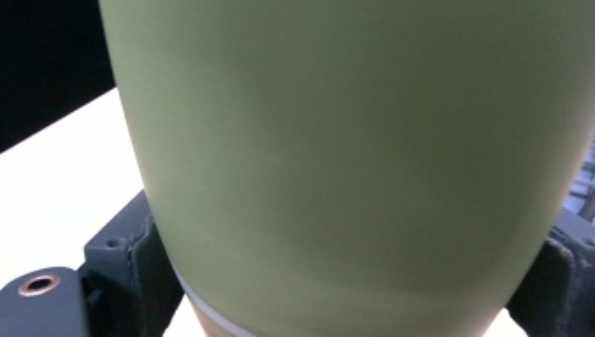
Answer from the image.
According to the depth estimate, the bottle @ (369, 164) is 1.7 in from the camera.
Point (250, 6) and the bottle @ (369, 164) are 0.8 in apart.
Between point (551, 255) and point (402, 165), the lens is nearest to point (402, 165).
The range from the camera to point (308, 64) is 1.5 in.
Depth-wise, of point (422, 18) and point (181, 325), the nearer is point (422, 18).
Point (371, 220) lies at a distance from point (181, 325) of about 8.3 in.
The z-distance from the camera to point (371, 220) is 1.9 in.
